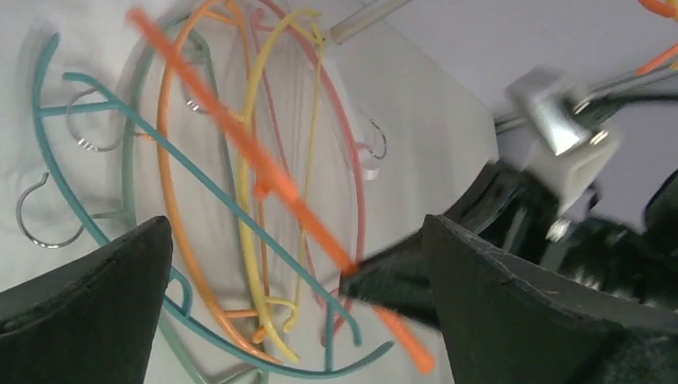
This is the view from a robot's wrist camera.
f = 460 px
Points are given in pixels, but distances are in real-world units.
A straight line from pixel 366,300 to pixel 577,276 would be 117 mm long.
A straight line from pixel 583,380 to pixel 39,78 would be 398 mm long.
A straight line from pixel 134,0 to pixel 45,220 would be 229 mm long.
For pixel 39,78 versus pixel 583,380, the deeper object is pixel 39,78.
